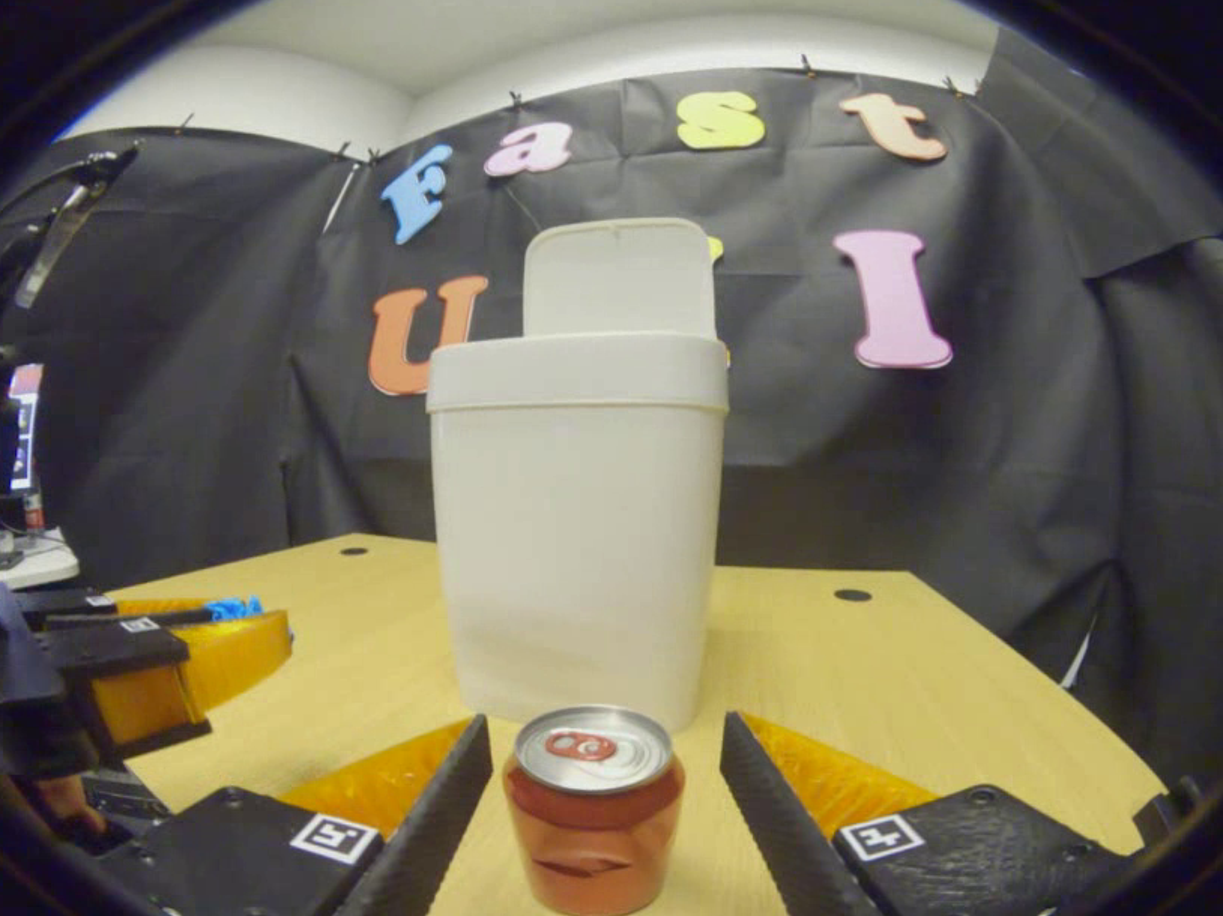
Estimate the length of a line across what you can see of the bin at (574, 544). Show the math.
True span: about 18.5 cm
Opposite edges: (431, 476), (720, 476)
Span in pixels = 720 - 431 = 289 px
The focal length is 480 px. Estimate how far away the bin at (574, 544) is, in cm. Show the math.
Distance from the camera = focal length * true span / span in pixels = 480 * 18.5 / 289 = 30.7 cm
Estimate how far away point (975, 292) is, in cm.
53.4
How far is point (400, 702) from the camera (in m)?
0.342
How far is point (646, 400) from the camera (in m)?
0.265
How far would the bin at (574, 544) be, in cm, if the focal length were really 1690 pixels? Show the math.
Distance from the camera = focal length * true span / span in pixels = 1690 * 18.5 / 289 = 108.2 cm
